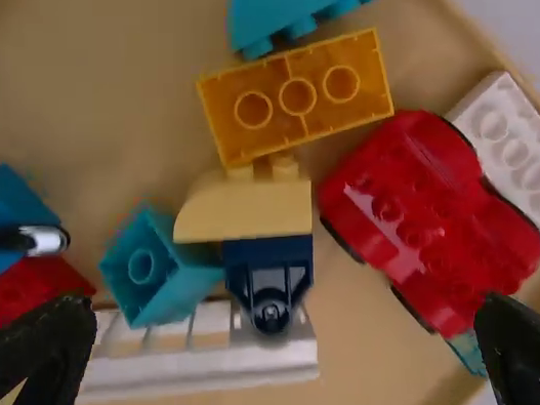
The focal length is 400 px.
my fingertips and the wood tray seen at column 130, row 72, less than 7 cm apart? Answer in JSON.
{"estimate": false}

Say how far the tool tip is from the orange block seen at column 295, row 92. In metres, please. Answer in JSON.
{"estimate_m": 0.079}

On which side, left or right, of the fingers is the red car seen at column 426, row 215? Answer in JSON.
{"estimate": "right"}

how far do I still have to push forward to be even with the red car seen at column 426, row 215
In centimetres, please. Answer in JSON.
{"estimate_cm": 6.3}

